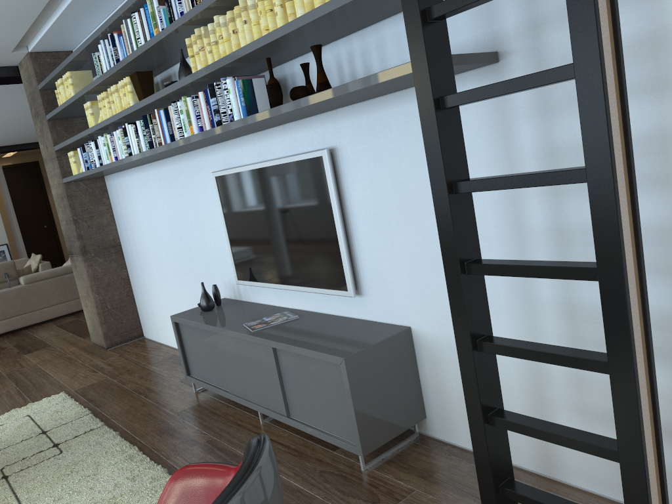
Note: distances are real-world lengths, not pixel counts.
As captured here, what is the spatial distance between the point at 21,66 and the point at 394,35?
4.77 meters

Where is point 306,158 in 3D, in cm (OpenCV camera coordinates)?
(-16, -51, 316)

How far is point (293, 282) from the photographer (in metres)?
3.58

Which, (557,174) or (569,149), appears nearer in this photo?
(557,174)

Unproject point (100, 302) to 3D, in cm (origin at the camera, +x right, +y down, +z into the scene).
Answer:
(-241, 51, 594)

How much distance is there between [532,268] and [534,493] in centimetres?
81

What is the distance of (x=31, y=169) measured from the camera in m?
15.2

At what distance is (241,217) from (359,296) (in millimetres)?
1116

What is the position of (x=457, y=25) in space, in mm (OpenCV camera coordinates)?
(481, -896, 2299)

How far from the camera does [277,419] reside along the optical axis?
3.34m

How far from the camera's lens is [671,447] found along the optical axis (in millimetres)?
2054

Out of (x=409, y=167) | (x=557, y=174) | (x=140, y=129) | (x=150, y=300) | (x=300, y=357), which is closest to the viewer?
(x=557, y=174)

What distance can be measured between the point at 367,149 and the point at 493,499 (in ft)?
5.42

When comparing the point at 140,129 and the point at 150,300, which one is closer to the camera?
the point at 140,129

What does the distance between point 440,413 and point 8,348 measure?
5.99 metres

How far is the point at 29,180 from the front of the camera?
15192mm

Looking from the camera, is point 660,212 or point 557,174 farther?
point 660,212

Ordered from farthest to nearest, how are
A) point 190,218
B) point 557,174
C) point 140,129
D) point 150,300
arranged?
point 150,300 → point 190,218 → point 140,129 → point 557,174

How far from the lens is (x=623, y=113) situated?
1.48 m

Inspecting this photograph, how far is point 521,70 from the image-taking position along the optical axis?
2.14 meters

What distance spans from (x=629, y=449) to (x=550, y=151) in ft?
3.47

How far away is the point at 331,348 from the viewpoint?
9.32 feet

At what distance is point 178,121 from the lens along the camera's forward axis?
11.8 ft
